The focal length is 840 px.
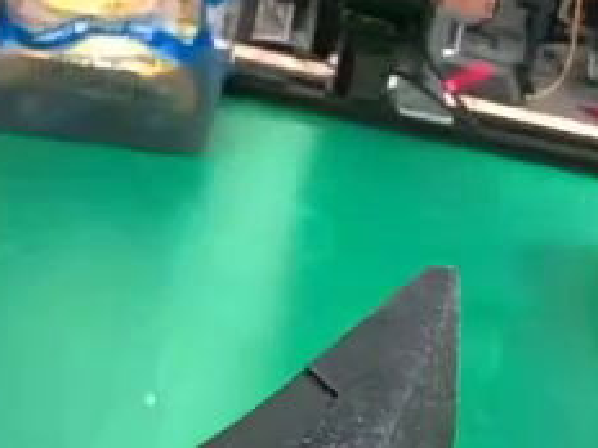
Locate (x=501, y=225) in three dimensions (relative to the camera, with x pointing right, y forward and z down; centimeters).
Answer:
(14.6, 60.5, 0.1)

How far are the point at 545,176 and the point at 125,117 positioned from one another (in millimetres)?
350

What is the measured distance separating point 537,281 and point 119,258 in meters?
0.248

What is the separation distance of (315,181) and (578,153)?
0.289 metres

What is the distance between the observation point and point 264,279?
1.576 ft

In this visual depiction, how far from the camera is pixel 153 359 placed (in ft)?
1.313

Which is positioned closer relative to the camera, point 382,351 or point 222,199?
point 382,351

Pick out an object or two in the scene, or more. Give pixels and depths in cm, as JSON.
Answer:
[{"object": "dark bin", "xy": [65, 96], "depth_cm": 58.5}]

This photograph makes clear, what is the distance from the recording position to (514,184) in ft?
2.271

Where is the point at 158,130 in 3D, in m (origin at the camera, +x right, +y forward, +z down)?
(-0.090, 0.602, -0.064)

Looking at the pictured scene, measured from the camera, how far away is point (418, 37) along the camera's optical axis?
740mm

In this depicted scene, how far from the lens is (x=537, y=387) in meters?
0.422

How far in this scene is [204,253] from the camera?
49.7cm

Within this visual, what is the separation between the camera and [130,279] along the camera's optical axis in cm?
45.9

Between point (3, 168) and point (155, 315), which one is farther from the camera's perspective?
point (3, 168)

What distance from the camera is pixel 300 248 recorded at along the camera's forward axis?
519 millimetres

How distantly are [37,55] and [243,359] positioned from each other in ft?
0.879

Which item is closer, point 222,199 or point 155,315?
point 155,315
